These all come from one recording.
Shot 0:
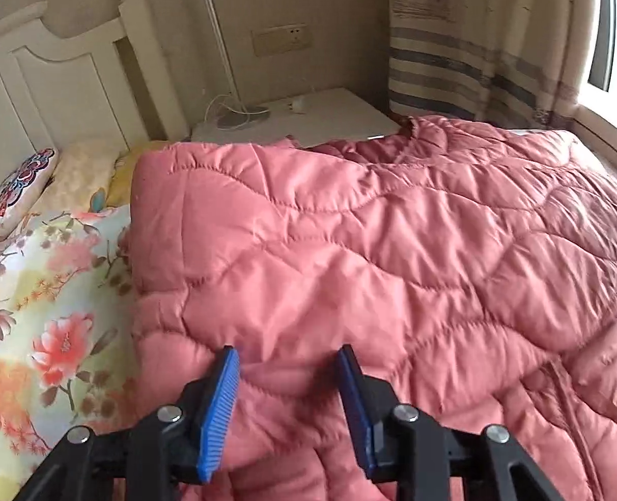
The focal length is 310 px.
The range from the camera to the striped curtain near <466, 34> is 0.551 meters.
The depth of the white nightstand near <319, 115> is 0.879 meters.
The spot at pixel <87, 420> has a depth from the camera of 0.157 meters.
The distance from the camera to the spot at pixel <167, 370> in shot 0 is 0.115 meters.
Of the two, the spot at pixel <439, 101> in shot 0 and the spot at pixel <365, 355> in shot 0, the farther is the spot at pixel <439, 101> in shot 0.
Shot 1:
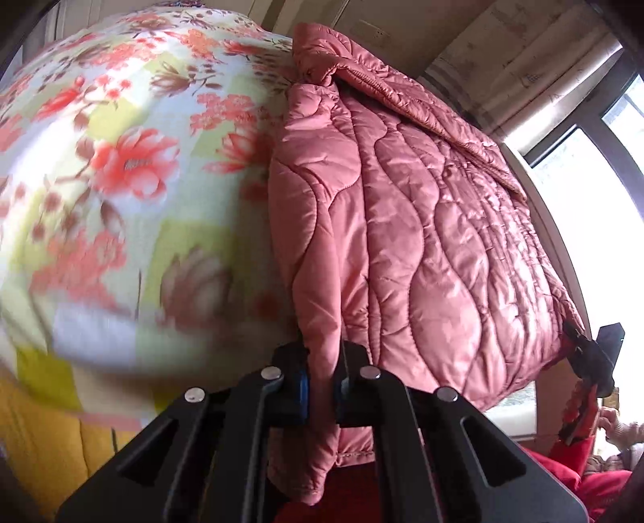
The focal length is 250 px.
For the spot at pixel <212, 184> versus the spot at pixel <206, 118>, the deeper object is the spot at pixel <206, 118>.
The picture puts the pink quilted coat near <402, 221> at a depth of 0.160 meters.
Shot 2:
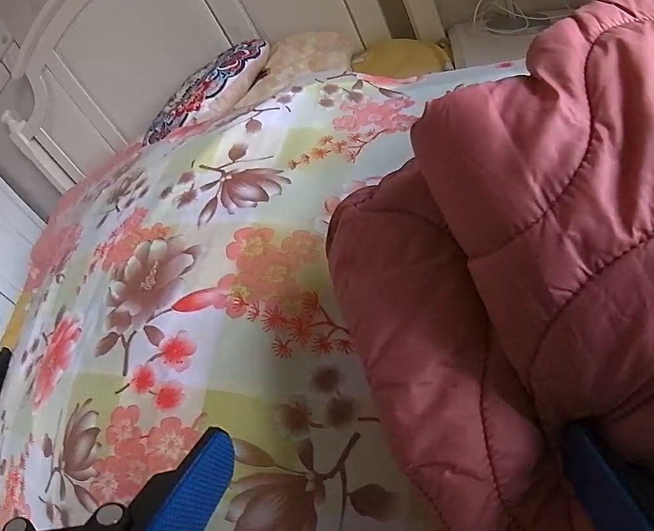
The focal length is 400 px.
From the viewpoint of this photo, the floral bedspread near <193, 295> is 0.241 meters away.
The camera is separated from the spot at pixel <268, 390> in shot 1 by 0.072 meters.
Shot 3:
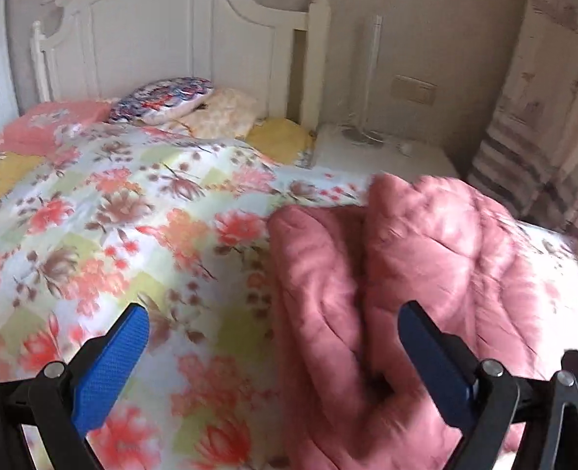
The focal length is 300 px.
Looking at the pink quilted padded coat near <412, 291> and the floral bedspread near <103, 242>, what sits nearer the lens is the pink quilted padded coat.
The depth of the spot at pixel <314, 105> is 1.104 meters.
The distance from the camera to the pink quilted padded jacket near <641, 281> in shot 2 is 0.072 meters.
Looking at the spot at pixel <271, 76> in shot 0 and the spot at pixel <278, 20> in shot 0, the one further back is the spot at pixel <271, 76> in shot 0.
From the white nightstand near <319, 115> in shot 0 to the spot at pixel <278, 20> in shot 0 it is 0.435 meters.
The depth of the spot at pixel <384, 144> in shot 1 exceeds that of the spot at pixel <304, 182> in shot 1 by 0.085 meters.
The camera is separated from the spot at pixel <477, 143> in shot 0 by 0.289 meters.
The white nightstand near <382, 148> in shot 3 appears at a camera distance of 1.043 meters.
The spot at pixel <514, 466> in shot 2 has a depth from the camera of 0.086 meters.
